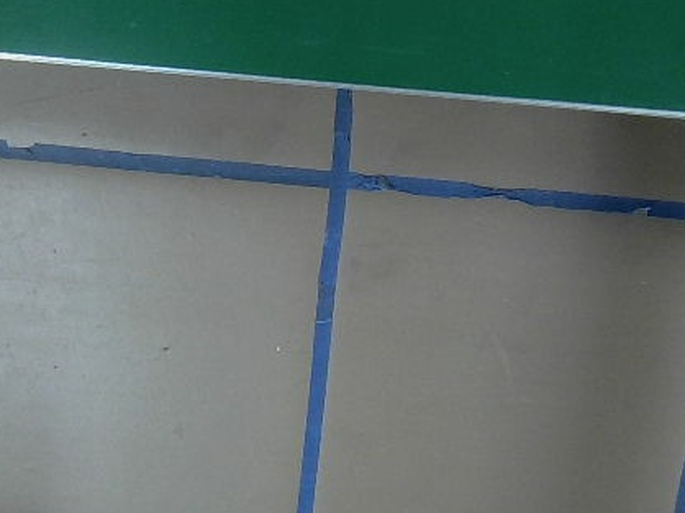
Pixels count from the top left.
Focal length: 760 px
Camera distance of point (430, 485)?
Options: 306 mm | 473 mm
473 mm
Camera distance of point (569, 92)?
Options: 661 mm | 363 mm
363 mm
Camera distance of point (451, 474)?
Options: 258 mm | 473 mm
473 mm
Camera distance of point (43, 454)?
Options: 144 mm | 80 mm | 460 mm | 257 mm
460 mm
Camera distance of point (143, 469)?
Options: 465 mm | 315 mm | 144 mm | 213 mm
465 mm
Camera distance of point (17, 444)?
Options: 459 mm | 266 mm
459 mm
